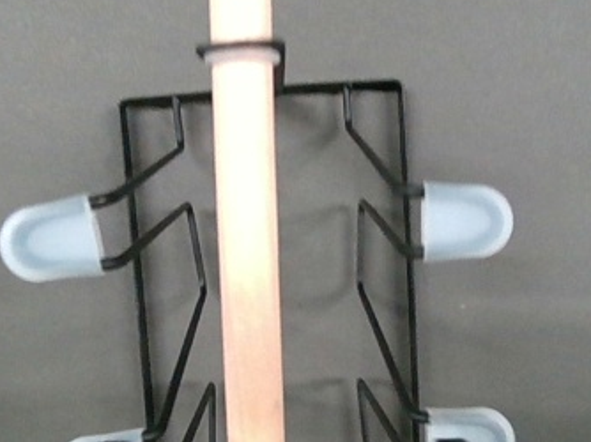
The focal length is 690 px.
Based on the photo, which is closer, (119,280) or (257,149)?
(257,149)

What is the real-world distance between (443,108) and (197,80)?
11.8 centimetres

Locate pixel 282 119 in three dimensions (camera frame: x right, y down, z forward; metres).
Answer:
(-0.006, -0.048, 0.329)

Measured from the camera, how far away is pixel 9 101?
32.5cm

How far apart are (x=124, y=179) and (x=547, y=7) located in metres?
0.219

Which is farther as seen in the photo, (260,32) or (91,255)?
(91,255)

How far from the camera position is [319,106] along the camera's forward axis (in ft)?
1.079

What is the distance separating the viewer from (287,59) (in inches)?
12.87

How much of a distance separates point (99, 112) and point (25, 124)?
0.035m

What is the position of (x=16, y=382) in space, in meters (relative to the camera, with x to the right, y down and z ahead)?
(-0.135, 0.079, 0.337)

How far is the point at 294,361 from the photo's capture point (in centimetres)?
34.0

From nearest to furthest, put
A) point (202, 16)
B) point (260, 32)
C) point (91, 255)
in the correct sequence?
point (260, 32) < point (91, 255) < point (202, 16)

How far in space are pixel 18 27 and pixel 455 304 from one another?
0.246m

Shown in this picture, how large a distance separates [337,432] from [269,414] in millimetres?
191

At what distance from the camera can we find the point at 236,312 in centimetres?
16.1

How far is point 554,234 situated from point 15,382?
27.6 cm

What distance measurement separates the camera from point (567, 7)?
327mm

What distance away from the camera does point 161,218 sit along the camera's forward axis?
1.088ft

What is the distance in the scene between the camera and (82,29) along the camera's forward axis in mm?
323

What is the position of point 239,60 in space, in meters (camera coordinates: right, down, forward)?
(-0.012, -0.035, 0.154)

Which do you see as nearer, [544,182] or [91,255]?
[91,255]

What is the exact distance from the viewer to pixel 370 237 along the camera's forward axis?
0.335m

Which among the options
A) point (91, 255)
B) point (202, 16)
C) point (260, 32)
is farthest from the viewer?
point (202, 16)
